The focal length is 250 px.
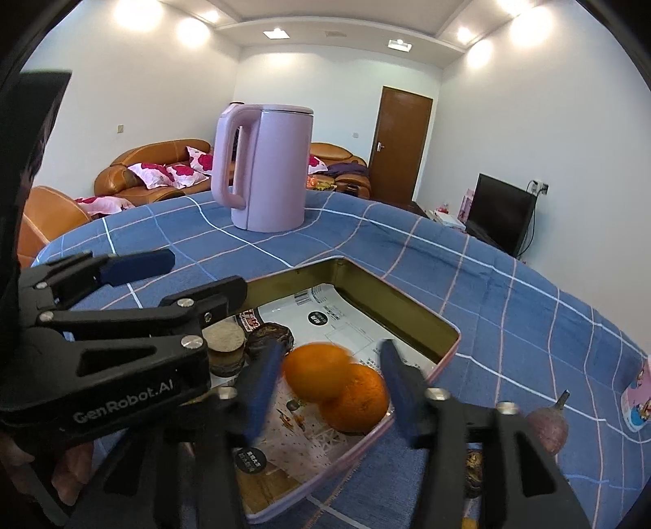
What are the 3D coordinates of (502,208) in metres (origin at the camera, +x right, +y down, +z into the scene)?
(1.190, -0.488, 1.361)

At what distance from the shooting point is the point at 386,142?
143.99 inches

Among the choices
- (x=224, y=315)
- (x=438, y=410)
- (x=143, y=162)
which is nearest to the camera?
(x=438, y=410)

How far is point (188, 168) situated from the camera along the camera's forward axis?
2111 mm

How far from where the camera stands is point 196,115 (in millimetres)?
2732

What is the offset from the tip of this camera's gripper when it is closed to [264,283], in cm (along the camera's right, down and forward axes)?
(-5.6, -3.4, 7.9)

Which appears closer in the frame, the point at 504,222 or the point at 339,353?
the point at 339,353

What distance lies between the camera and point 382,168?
389.0 cm

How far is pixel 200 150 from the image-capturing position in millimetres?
2643

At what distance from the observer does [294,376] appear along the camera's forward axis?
0.372 feet

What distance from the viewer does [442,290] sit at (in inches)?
12.42

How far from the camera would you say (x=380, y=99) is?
10.763 ft

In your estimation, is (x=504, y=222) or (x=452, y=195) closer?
(x=504, y=222)

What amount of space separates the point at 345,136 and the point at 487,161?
2.559 meters

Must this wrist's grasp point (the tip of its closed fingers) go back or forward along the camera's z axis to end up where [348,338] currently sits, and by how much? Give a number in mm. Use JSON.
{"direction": "forward", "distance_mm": 94}

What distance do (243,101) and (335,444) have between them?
487.4 centimetres

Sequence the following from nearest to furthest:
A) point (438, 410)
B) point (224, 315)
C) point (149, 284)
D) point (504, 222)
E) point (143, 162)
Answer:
point (438, 410) < point (224, 315) < point (149, 284) < point (504, 222) < point (143, 162)

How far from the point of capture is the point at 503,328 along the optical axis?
0.867ft

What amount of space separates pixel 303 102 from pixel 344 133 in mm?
902

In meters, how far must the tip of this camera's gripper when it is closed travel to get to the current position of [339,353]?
0.016

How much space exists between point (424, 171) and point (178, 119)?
393.3 cm

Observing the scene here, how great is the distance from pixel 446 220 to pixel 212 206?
76.84 inches

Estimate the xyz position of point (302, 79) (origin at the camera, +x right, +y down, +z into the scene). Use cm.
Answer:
(-43.3, -337.0, 319.6)

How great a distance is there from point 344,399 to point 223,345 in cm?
8.6

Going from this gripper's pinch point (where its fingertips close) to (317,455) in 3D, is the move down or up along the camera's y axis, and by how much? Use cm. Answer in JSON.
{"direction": "down", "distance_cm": 7.2}

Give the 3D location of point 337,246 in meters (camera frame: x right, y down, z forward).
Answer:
(0.014, -0.052, 0.385)

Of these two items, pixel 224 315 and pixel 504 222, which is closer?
pixel 224 315
